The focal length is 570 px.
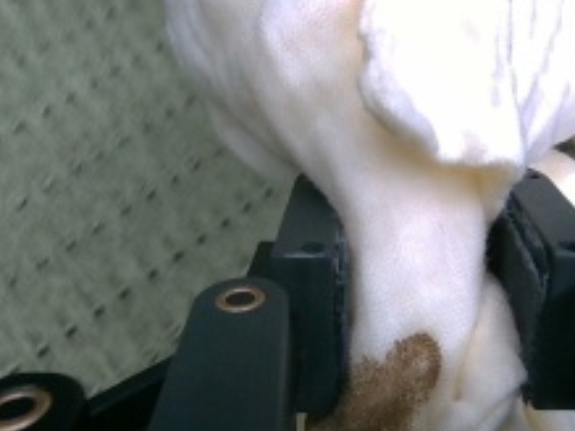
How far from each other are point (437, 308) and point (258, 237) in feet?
0.445

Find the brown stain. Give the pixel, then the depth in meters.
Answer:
(384, 408), 0.082 meters

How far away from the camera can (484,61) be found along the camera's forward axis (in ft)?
0.257

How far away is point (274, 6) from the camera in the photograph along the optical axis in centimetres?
8.7

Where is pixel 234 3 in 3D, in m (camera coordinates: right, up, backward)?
(-0.008, 0.033, -0.092)

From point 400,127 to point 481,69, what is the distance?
0.014 metres

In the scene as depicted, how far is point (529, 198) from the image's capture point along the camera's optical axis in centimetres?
8.9

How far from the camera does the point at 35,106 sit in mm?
231

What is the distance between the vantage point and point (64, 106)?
231 mm

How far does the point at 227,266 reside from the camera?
0.210m

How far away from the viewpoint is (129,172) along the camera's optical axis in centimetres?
22.2

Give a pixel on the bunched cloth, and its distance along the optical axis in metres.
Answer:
[410,101], 0.077 metres

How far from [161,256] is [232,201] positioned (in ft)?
0.105

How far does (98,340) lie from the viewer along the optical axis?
0.660 feet

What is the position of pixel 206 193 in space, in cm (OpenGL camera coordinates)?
(-2.9, 0.8, -22.0)

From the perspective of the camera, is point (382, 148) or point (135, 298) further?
point (135, 298)

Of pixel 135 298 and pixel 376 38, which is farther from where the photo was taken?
pixel 135 298

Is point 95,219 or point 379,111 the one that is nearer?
point 379,111

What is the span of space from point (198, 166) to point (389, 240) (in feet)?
0.487
